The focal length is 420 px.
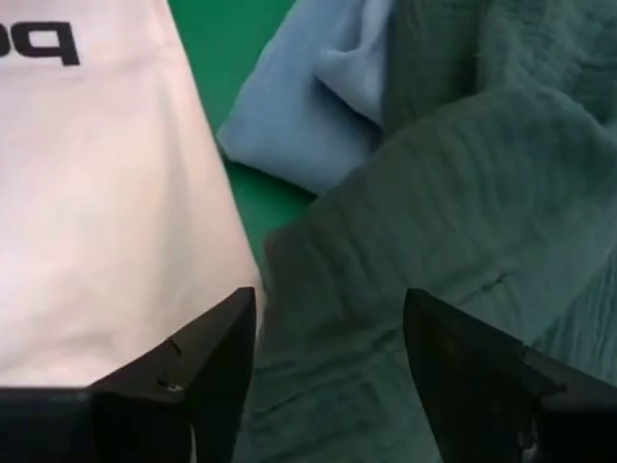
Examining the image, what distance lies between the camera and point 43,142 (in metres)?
0.178

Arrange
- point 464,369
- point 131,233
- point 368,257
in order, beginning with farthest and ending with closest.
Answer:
point 131,233
point 368,257
point 464,369

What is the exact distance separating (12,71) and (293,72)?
133 mm

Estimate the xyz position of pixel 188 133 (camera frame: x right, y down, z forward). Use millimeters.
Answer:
(-61, -49, 206)

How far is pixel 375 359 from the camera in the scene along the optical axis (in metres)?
0.134

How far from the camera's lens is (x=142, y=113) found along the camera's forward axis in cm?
20.1

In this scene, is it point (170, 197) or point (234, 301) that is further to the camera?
point (170, 197)

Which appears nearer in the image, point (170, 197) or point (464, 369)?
point (464, 369)

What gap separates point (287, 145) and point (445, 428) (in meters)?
0.146

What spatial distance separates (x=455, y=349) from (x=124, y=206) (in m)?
0.152

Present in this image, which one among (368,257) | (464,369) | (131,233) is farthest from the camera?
(131,233)

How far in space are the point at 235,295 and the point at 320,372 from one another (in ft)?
0.168

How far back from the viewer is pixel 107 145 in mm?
188

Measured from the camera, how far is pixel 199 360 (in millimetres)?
66

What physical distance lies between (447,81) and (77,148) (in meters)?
0.167

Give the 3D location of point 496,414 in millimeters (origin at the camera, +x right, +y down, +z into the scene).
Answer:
(29, 29, 67)

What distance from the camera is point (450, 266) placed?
13.9 centimetres

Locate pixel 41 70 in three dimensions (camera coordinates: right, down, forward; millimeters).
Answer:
(-129, -78, 191)

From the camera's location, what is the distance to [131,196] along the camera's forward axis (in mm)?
183

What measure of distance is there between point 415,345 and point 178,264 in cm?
11.6

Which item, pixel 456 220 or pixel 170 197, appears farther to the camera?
pixel 170 197

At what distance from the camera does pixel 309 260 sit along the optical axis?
0.450ft

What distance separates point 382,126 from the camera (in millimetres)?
195
